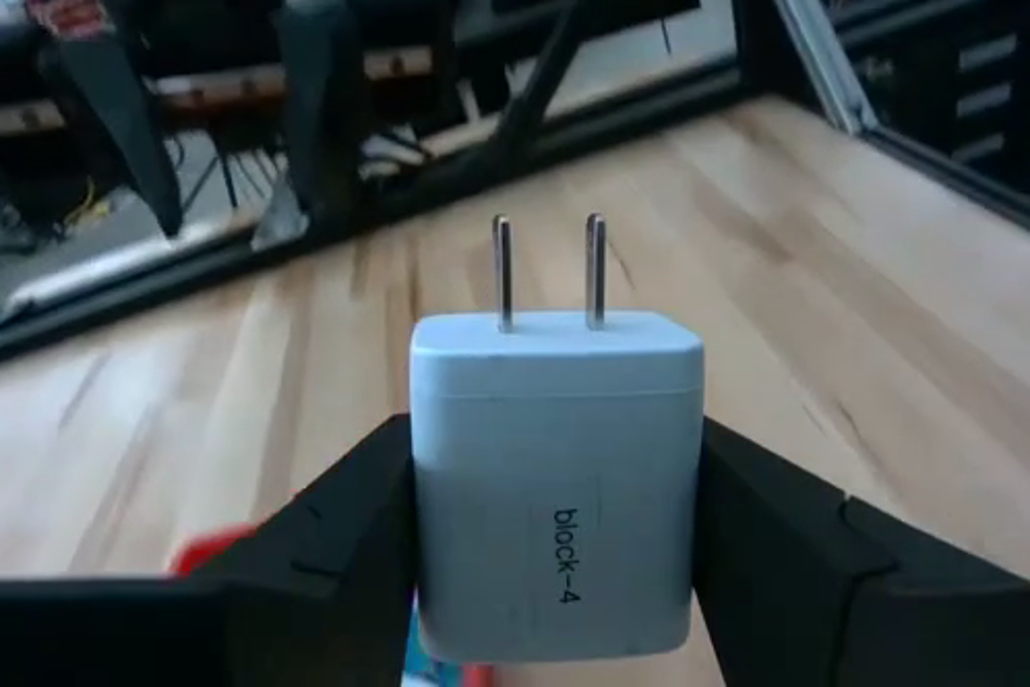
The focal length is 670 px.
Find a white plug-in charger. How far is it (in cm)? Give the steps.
Pixel: (555, 394)
Opposite edges: (412, 438), (700, 438)
Span in the image = 700 - 412 = 288 px
True span: about 3.4 cm
Distance from the camera = focal length * true span / span in the image = 670 * 3.4 / 288 = 7.9 cm
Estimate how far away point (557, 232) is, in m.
0.454
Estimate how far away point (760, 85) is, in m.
0.522
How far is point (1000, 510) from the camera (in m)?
0.215
